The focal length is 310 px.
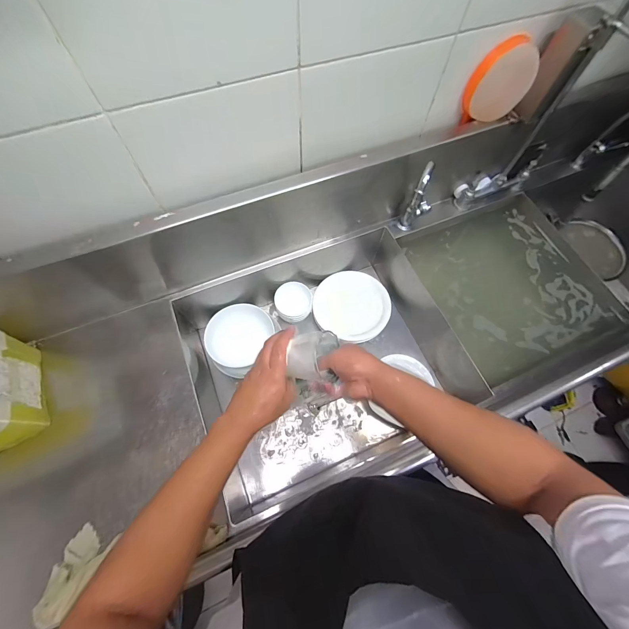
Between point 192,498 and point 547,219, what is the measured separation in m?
1.080

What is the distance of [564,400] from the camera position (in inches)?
55.35

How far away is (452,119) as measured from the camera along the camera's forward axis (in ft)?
2.308

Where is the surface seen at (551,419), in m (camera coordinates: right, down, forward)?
(1.107, 0.491, 1.424)

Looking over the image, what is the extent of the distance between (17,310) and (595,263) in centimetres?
162.9

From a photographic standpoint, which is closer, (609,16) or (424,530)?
(424,530)

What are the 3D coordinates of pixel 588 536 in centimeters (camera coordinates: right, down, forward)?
(21.2, 17.2, 23.6)

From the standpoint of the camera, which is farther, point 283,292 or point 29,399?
point 283,292

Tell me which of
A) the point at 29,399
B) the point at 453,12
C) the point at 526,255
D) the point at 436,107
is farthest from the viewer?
the point at 526,255

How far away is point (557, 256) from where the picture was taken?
2.809 ft

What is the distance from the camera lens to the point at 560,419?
1405 mm

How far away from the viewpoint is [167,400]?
65.1 cm

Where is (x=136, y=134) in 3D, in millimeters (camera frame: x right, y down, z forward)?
(-282, -286, 484)

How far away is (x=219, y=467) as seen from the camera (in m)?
0.402

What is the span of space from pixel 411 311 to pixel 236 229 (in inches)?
21.56

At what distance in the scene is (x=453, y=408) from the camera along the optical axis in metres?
0.394

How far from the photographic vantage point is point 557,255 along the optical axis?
857mm

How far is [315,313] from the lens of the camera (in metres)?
0.895

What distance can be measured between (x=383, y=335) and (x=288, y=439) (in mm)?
404

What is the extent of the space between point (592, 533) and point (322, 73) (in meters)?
0.796

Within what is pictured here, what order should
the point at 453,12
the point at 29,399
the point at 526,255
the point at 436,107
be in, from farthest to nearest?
the point at 526,255, the point at 436,107, the point at 29,399, the point at 453,12

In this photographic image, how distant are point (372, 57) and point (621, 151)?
0.797 m

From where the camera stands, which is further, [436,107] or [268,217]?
[268,217]
